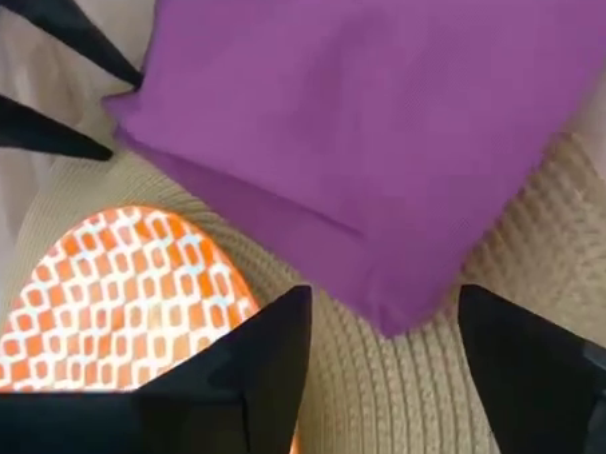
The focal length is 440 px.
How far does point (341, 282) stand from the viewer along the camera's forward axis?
0.153m

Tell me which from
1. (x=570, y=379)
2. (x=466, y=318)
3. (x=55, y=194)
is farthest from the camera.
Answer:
(x=55, y=194)

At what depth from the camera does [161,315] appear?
207 millimetres

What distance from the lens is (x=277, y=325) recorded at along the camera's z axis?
3.15 inches

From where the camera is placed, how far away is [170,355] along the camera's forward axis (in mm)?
199

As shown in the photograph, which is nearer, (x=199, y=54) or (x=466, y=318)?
(x=466, y=318)

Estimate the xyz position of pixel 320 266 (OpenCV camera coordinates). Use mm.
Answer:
(7, 14, 160)

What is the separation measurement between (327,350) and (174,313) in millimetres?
80

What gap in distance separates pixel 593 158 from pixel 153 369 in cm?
19.4

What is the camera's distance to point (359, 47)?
0.162 m

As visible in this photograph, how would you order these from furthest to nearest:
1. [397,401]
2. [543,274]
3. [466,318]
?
[397,401]
[543,274]
[466,318]

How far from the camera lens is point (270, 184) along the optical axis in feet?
0.577

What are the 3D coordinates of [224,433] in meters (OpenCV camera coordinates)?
(-0.009, 0.024, 0.050)

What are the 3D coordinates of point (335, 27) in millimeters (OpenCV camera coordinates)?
(13, -78, 168)

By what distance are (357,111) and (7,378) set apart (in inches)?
9.61

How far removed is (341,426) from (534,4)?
15.1 centimetres

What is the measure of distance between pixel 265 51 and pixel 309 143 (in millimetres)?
54

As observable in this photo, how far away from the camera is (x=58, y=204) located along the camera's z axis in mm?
284

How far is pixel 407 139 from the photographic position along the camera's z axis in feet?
0.466

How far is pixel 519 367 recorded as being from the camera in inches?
2.88

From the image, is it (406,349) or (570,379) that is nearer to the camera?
(570,379)

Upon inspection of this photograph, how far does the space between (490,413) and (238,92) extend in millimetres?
161
